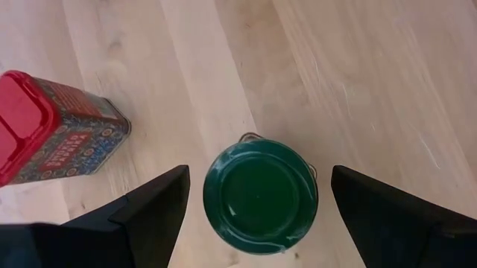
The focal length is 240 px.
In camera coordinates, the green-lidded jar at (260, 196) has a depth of 9.1 centimetres.
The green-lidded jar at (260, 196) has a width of 4.4 centimetres.
